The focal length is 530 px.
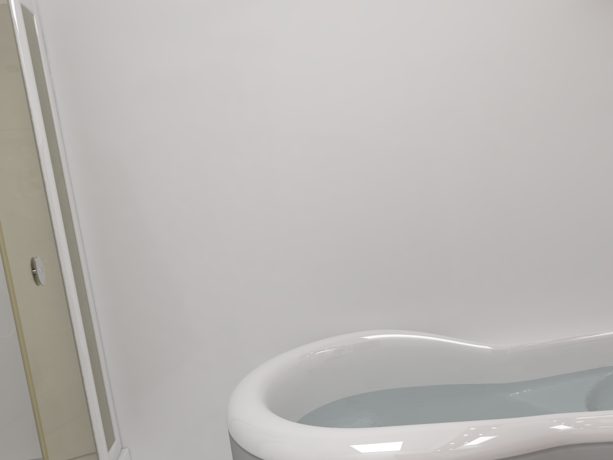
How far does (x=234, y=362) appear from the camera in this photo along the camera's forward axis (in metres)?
2.32

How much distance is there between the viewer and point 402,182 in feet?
7.23

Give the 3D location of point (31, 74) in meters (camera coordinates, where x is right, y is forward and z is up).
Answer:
(-1.05, 2.02, 0.59)

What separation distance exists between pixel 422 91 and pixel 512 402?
1.23 m

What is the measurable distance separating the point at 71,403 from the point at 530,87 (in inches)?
85.7

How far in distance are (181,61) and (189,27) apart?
14 cm

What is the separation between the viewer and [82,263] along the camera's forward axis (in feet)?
7.45

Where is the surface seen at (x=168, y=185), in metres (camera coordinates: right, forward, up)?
(-0.59, 2.27, 0.19)

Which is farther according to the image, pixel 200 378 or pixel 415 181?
pixel 200 378

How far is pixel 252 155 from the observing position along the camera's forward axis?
7.34ft

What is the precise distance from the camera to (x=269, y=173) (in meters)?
2.24

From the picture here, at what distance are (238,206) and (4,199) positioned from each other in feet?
2.84

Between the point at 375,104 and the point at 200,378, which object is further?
the point at 200,378

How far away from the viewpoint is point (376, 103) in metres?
2.18

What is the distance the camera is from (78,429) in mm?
2031

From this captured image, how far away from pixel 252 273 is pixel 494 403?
1071mm

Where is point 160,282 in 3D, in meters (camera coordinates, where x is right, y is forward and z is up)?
(-0.64, 2.31, -0.23)

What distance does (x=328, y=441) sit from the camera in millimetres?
1309

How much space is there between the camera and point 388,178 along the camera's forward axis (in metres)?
2.21

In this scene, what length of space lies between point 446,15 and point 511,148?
595 mm
